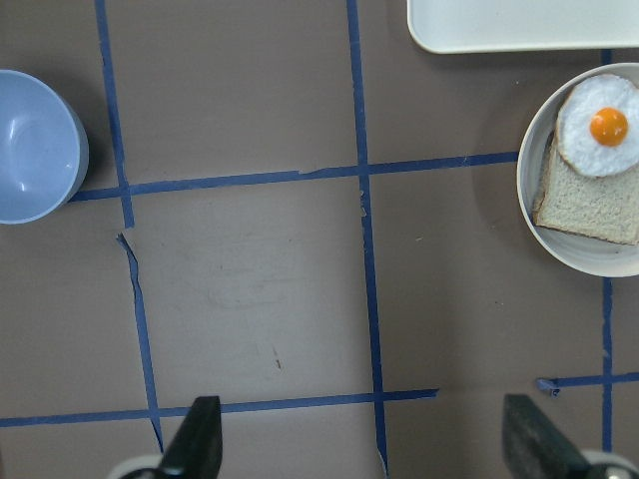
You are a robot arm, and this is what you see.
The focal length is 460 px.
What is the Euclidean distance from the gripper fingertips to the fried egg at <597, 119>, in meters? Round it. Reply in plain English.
I estimate 0.39 m.
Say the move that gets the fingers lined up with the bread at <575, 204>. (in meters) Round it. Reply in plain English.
Correction is 0.23 m right and 0.06 m up.
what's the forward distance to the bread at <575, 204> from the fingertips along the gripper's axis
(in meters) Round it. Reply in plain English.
Looks like 0.29 m.
